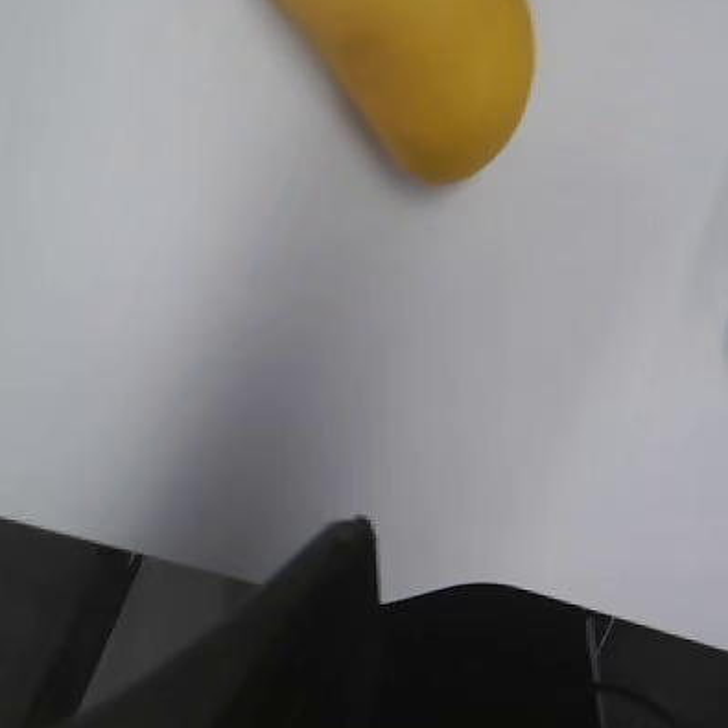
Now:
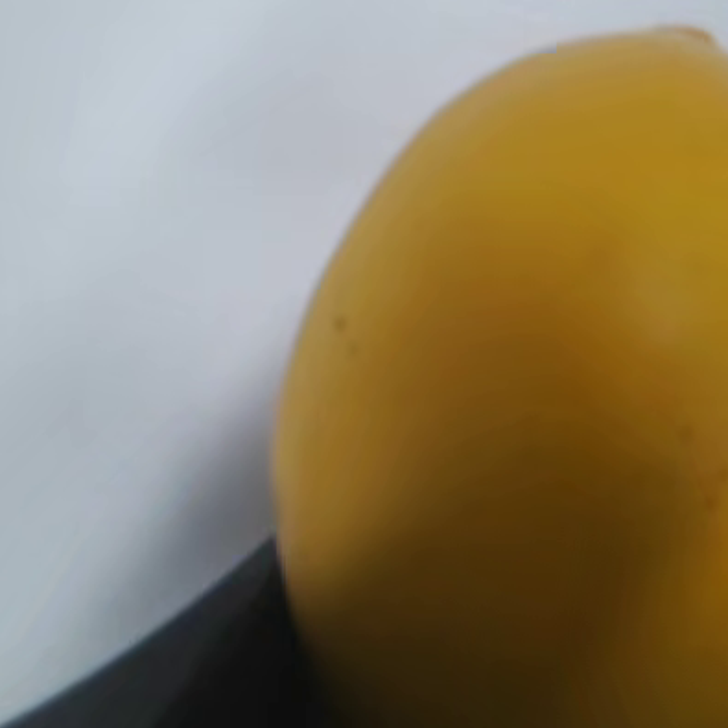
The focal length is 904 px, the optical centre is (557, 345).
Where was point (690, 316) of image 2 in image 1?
out of view
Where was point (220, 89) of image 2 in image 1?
out of view
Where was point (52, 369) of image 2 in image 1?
out of view
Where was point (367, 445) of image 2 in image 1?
out of view
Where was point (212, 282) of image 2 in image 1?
out of view
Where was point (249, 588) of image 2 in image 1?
on the gripper
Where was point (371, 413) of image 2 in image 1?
out of view
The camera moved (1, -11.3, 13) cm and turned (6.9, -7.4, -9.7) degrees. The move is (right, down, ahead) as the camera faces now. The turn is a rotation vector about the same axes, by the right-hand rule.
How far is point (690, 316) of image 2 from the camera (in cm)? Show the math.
Same point in image 1: out of view, so can't triangulate
Depth ≈ 7.5 cm
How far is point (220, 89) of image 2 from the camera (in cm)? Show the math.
Same point in image 1: out of view, so can't triangulate
Depth ≈ 13.6 cm
